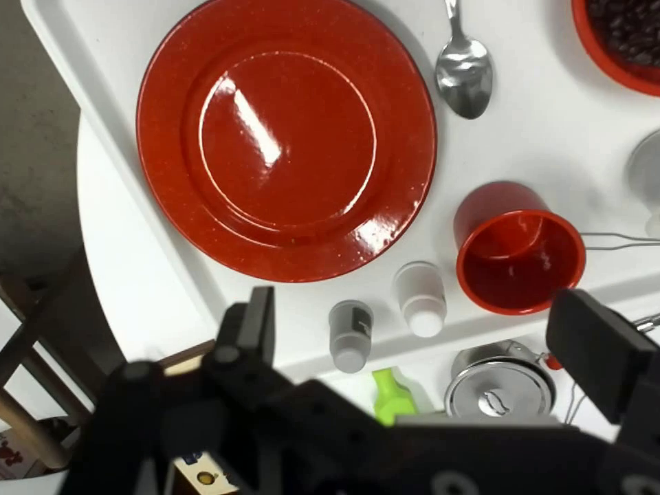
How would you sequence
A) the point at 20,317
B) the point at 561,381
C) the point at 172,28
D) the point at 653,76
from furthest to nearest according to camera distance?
the point at 20,317 → the point at 561,381 → the point at 172,28 → the point at 653,76

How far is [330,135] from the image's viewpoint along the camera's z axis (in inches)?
17.24

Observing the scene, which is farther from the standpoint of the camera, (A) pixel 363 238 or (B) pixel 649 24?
(A) pixel 363 238

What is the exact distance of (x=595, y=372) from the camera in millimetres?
140

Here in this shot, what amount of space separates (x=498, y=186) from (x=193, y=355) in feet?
1.22

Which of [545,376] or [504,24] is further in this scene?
[545,376]

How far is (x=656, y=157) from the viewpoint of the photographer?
387 millimetres

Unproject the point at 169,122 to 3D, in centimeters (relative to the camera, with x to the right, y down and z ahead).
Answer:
(-14.1, -11.0, 44.0)

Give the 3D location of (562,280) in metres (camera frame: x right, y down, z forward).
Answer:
(0.180, 0.025, 0.398)

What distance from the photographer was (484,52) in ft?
1.27

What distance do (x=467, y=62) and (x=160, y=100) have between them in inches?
10.02

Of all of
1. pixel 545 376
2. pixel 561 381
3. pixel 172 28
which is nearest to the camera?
pixel 172 28

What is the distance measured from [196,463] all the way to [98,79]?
0.46 meters

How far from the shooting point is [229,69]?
422 millimetres

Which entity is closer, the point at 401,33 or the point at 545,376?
the point at 401,33

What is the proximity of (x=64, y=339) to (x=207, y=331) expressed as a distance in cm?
66.5

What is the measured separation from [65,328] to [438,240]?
0.93 m

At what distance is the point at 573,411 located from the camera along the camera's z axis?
54.1 centimetres

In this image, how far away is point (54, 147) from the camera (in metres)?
1.36

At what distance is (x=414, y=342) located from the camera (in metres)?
0.51

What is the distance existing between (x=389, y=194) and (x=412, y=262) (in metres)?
0.08

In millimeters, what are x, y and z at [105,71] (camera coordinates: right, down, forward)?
(-201, -158, 445)

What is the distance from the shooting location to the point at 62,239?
1.48m
